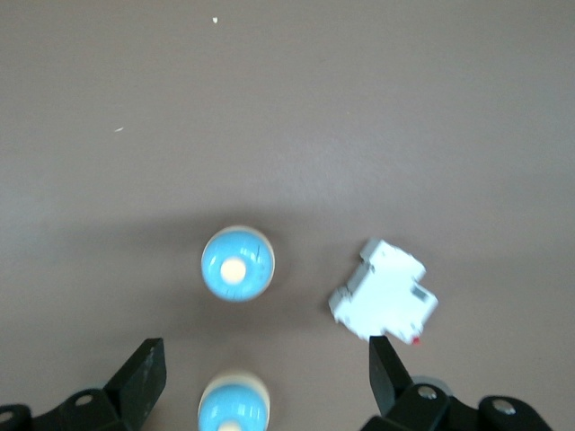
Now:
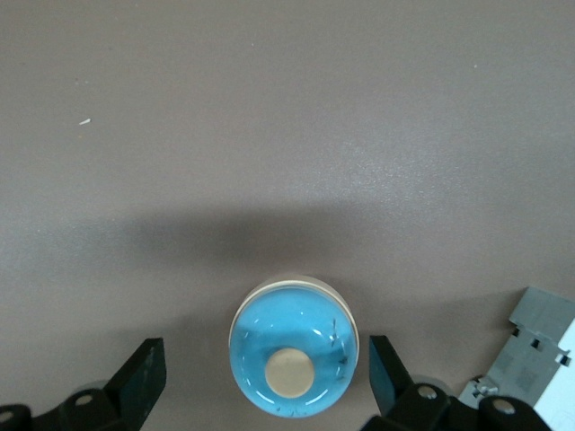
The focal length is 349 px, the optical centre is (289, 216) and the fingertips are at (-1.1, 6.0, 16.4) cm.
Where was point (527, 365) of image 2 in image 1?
[360, 275]
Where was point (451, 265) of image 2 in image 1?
[331, 224]
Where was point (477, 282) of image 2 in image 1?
[344, 233]
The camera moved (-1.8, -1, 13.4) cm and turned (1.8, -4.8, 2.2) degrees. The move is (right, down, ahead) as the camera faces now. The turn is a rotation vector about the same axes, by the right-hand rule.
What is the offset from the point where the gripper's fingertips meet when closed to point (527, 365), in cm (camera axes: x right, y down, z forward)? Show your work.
In image 1: (360, 275)
Lens distortion: small
With the camera's turn undone = (360, 275) rotated by (-1.8, 4.8, -2.2) degrees = (394, 284)
Disparity in x = 394 - 527 = -133 px
Pixels from centre = 394 - 289 = 105 px
Depth = (focal length · move right - pixels from centre · move ahead) / disparity = (349 · (-1.8) - 105 · 13.4) / (-133) = (-628.2 - 1407) / (-133) = -2035.2 / (-133) = 15.3 cm
Right of the camera ≈ 10.6 cm
Down from the camera ≈ 6.6 cm
From the fingertips = (right, down, depth) - fingertips = (10.6, 6.6, 15.3) - (-1.1, 6.0, 16.4) = (11.7, 0.6, -1.1) cm
If I closed now, would that point be between the fingertips? no
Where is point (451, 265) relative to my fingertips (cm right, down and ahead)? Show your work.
In image 1: (331, 224)
Lens distortion: small
With the camera's turn undone = (331, 224) rotated by (-1.8, 4.8, -2.2) degrees = (362, 233)
Disparity in x = 362 - 451 = -89 px
Pixels from centre = 362 - 289 = 73 px
Depth = (focal length · move right - pixels from centre · move ahead) / disparity = (349 · (-1.8) - 73 · 13.4) / (-89) = (-628.2 - 978.2) / (-89) = -1606.4 / (-89) = 18.0 cm
Right of the camera = (x - centre x) · depth / focal length = (451 - 289) · 18.0 / 349 = 8.4 cm
Down from the camera = (y - centre y) · depth / focal length = (265 - 216) · 18.0 / 349 = 2.5 cm
From the fingertips = (right, down, depth) - fingertips = (8.4, 2.5, 18.0) - (-1.1, 6.0, 16.4) = (9.5, -3.5, 1.6) cm
If I closed now, would that point be between the fingertips? no
